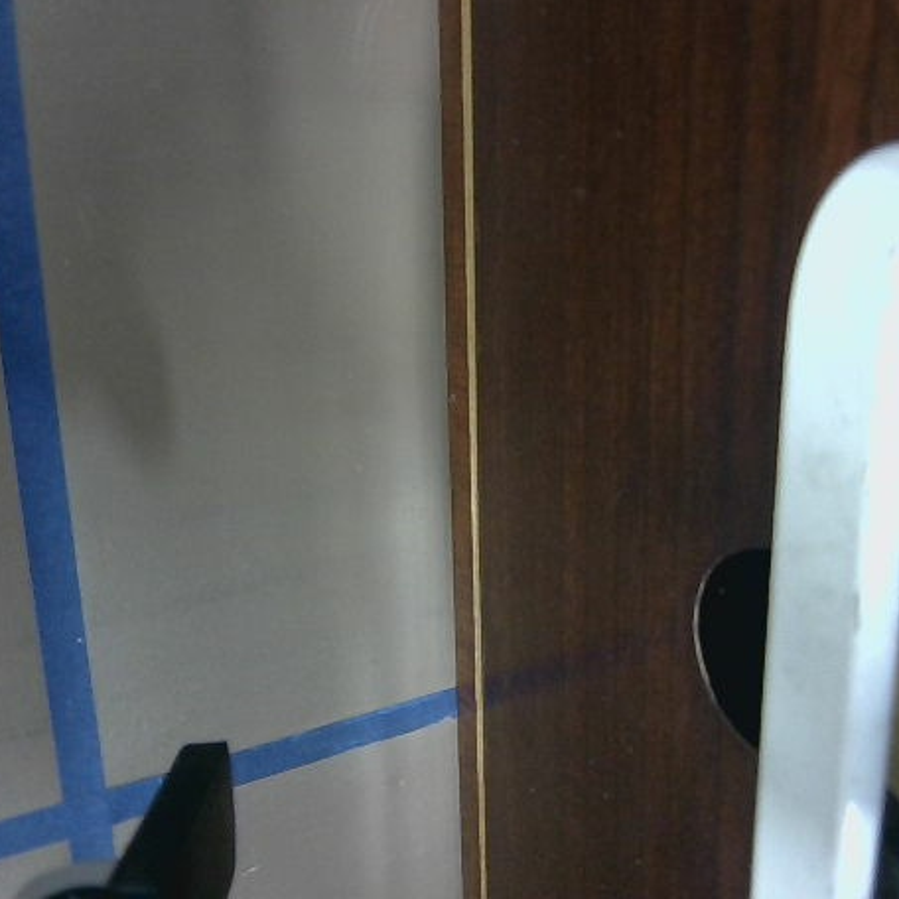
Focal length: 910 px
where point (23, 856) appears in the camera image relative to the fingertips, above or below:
below
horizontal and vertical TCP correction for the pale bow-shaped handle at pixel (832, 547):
3.2 centimeters to the right, 5.1 centimeters up
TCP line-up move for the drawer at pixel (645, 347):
2.8 centimeters to the right, 7.1 centimeters up
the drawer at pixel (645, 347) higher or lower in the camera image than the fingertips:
higher
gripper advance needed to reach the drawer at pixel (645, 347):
2.3 centimeters
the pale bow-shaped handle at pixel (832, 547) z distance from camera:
10.1 centimeters
